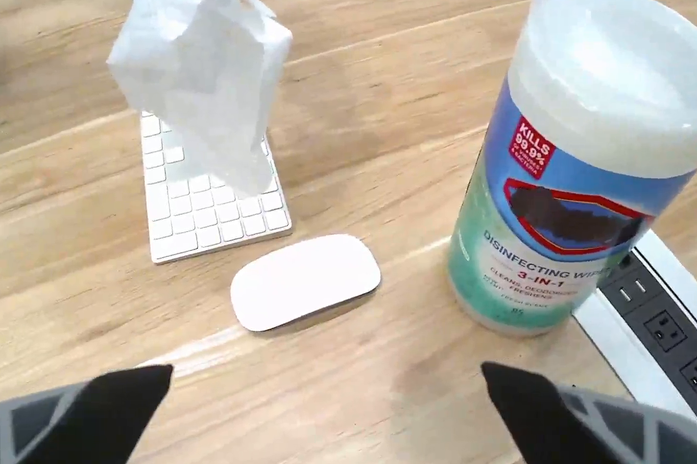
Prompt: Find the depth of the tall wipe canister. Round it.
Response: 20 cm

Prompt: The length of the glossy white mouse is what? Round it.
Response: 11 cm

Prompt: The glossy white mouse is how far from the camera? Round it.
Response: 37 cm

Prompt: What's the z-distance of the slim white keyboard from the camera? Round it.
Response: 42 cm

